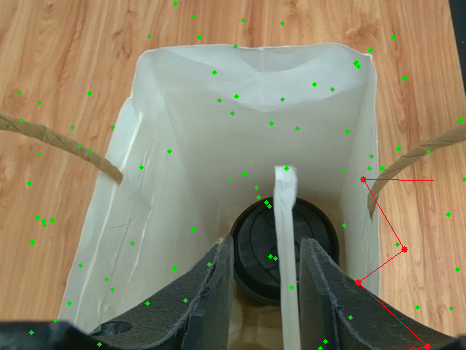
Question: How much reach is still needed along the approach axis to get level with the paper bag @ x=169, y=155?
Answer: roughly 9.8 centimetres

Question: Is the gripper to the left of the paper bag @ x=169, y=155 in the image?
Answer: nope

